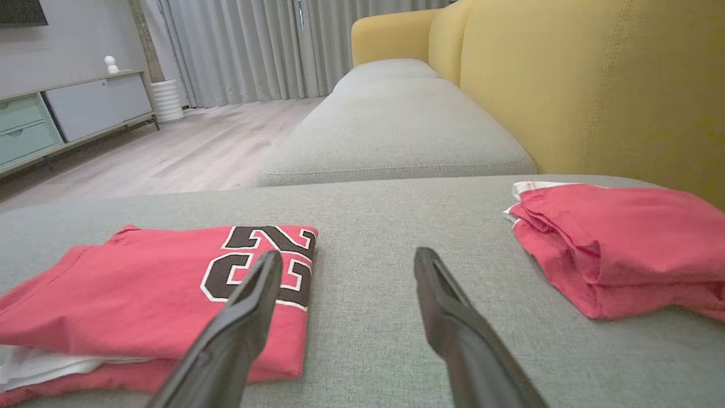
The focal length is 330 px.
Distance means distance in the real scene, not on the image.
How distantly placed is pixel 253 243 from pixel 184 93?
4.256 meters

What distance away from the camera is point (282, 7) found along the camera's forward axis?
337.0 cm

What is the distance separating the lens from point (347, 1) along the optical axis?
330.7 cm

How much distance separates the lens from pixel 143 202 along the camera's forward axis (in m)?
0.449

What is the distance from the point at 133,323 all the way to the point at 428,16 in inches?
110.44

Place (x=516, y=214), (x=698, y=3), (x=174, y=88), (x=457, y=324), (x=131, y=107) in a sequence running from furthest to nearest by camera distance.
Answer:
1. (x=174, y=88)
2. (x=131, y=107)
3. (x=698, y=3)
4. (x=516, y=214)
5. (x=457, y=324)

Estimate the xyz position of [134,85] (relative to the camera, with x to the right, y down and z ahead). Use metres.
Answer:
(-1.831, -0.952, 2.591)

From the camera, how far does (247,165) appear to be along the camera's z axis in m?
1.765

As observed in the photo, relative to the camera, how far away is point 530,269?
0.259 meters

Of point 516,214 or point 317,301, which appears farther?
point 516,214

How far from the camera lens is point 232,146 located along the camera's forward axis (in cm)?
214.8

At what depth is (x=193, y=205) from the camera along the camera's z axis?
1.376 feet

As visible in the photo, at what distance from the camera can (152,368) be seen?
18.3 centimetres

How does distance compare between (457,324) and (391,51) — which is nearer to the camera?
(457,324)

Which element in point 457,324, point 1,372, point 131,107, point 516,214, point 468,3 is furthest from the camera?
point 131,107

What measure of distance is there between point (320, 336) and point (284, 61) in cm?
381.7

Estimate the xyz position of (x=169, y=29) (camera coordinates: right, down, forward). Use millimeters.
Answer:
(-2064, -1864, 3509)

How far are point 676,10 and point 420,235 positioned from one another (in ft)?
1.538

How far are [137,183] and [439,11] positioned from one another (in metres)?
2.309

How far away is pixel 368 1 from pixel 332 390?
12.212 ft

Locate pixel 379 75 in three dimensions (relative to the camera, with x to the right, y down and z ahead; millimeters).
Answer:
(83, -653, 1744)

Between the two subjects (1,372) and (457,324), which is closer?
(457,324)

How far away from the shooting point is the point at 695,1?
433 millimetres
